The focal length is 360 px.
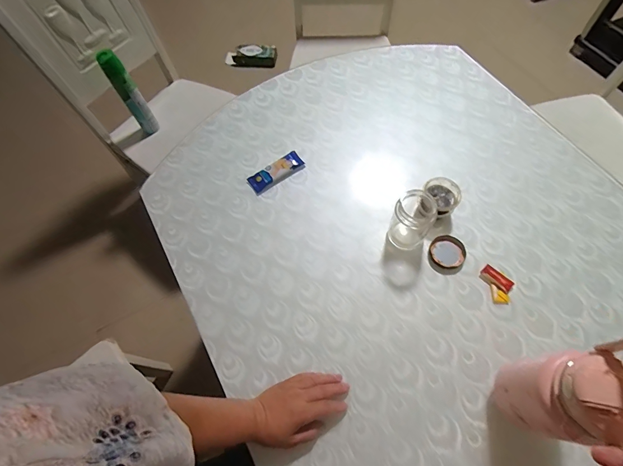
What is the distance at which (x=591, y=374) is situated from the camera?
0.36m

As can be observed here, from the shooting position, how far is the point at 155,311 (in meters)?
1.43

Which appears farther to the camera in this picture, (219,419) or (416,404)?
(416,404)

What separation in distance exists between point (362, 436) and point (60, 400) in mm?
404

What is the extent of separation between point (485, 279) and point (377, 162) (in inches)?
12.75

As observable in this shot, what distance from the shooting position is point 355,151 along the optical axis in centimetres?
79.0

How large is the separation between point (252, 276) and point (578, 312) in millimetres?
563

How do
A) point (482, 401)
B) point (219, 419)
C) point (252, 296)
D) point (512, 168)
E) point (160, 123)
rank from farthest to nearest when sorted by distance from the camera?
1. point (160, 123)
2. point (512, 168)
3. point (252, 296)
4. point (482, 401)
5. point (219, 419)

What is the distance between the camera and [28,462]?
0.23 metres

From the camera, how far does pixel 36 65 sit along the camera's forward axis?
3.811ft

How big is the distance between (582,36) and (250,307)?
2249 millimetres

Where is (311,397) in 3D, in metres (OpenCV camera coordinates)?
(0.000, 0.242, 0.525)

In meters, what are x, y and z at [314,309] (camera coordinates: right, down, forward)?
(0.005, 0.134, 0.628)

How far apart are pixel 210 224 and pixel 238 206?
0.07 metres

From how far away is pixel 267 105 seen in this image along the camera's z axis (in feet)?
2.85

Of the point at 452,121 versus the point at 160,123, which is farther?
the point at 160,123

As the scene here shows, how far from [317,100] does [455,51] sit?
1.282 ft

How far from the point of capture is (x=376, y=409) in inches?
21.73

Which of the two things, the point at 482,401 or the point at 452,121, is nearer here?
the point at 482,401

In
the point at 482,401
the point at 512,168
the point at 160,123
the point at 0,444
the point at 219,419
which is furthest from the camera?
the point at 160,123

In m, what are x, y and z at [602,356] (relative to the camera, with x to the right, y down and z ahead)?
(0.308, 0.131, 0.373)

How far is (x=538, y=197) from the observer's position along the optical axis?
0.72 m

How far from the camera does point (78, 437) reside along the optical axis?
29.4 cm
